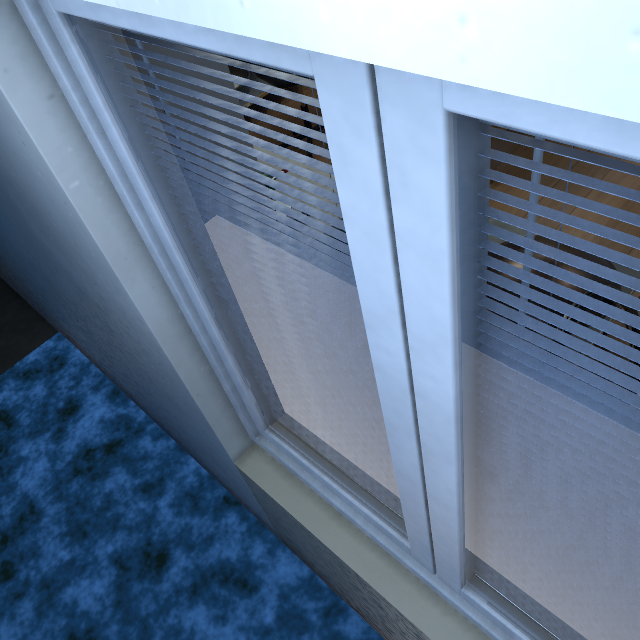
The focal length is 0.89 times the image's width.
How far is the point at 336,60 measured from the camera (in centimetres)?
47.5

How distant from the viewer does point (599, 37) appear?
222mm

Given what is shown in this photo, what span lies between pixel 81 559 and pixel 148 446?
19.51 inches

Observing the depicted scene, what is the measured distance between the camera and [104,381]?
2780mm

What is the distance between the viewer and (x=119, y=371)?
2.315 m

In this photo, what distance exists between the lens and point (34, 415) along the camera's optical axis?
107.12 inches

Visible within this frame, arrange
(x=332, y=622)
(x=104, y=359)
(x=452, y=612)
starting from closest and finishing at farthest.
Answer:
1. (x=452, y=612)
2. (x=332, y=622)
3. (x=104, y=359)

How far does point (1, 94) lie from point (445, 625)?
137.1cm

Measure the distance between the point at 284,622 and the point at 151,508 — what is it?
71.1 centimetres

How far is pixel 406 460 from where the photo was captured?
3.169 ft

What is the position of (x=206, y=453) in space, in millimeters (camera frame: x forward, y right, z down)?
(2037, -401, 472)

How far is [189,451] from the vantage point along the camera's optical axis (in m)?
2.422

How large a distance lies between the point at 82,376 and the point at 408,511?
2.158m

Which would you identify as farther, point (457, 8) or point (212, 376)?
point (212, 376)

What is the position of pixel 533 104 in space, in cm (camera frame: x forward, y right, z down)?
(37.5, 13.9, -14.0)

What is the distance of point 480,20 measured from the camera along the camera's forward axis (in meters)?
0.252

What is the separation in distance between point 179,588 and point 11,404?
4.471ft

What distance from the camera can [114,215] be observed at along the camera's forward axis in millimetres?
1085

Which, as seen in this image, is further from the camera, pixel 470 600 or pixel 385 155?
pixel 470 600

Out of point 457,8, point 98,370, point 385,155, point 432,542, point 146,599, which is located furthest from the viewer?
point 98,370

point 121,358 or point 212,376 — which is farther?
point 121,358

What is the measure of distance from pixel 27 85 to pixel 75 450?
6.562ft

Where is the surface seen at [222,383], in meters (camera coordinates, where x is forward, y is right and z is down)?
(1.491, -0.252, 0.164)
